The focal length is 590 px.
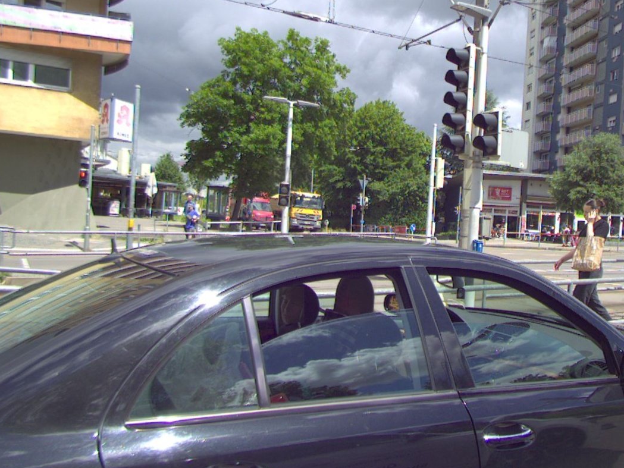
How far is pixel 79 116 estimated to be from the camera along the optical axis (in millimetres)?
24101

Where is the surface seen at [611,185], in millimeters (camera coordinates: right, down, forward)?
(24834, -3891, 46255)

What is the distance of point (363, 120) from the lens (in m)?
63.8

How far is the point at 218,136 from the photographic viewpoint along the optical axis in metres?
33.5

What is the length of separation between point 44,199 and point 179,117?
7.98 metres

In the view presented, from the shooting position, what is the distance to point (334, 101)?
31460 millimetres

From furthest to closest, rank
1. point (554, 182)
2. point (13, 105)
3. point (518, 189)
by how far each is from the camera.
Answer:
1. point (518, 189)
2. point (554, 182)
3. point (13, 105)

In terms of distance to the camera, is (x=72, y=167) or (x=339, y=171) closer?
(x=72, y=167)

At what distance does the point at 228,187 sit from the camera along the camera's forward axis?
31882mm

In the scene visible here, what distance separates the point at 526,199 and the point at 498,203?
2.69 m

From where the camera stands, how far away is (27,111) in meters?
23.5

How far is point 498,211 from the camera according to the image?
57.5m

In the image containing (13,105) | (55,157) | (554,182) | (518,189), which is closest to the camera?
(13,105)

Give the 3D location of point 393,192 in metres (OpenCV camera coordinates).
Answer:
(8.39, -4.10, 59.02)

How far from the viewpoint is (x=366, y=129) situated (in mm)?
61925

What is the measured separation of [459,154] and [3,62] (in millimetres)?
21393

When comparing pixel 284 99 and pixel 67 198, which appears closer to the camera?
pixel 67 198

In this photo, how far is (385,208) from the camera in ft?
195

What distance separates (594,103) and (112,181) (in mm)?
58334

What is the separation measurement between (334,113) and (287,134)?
4.16 metres

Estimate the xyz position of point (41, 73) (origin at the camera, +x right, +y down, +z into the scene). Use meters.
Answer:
(-12.79, -7.38, 29.35)

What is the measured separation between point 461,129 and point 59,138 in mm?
21700

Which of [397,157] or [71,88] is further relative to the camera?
[397,157]
